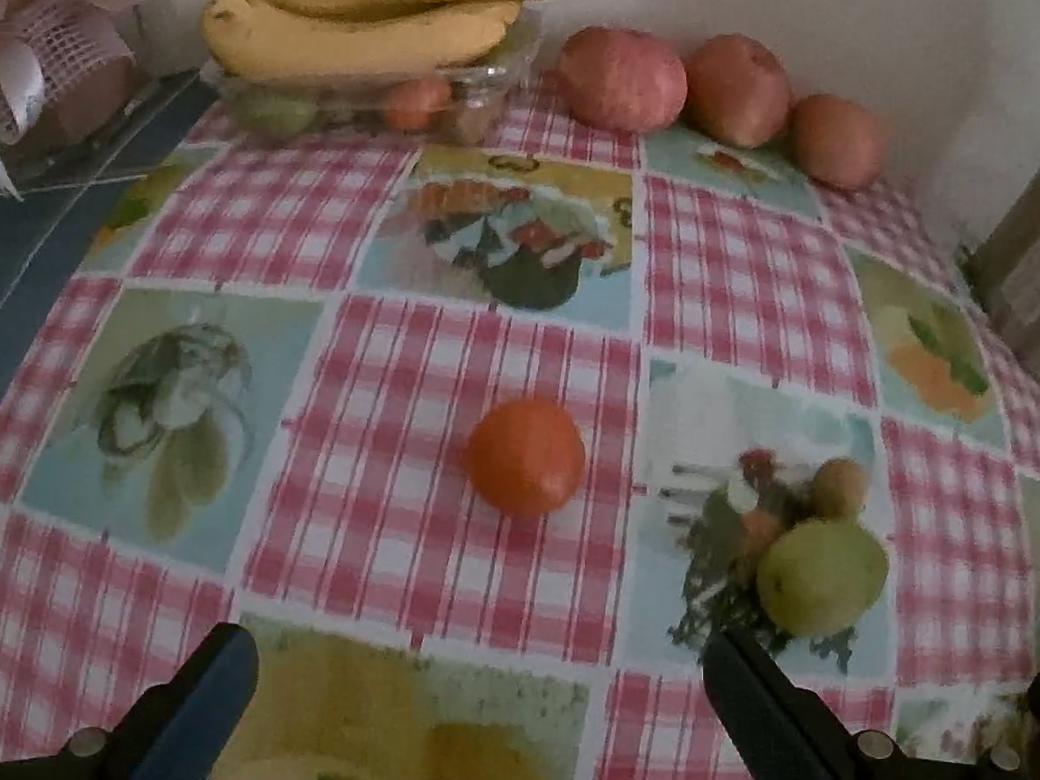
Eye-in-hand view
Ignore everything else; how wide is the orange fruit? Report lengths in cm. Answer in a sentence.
Side to side, the width of the orange fruit is about 3.7cm.

